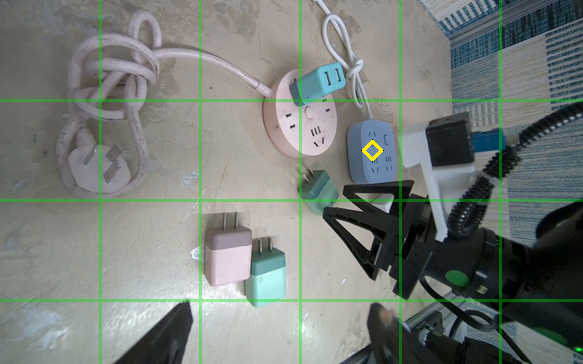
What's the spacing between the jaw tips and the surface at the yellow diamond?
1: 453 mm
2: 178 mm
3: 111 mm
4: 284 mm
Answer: 4
